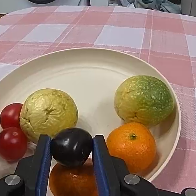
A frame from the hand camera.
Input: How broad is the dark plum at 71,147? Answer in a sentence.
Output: I'd say 0.9 inches.
